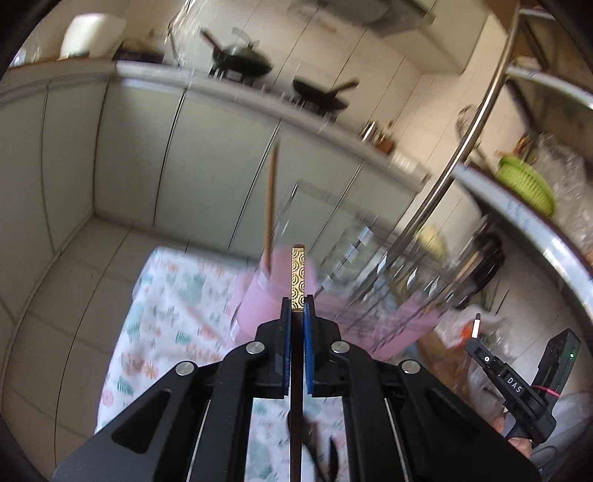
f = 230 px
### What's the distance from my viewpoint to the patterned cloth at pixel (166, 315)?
27.1 centimeters

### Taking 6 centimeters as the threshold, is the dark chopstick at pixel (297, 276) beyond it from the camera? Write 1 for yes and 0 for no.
1

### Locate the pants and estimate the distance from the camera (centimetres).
I can't find the pants in this picture.

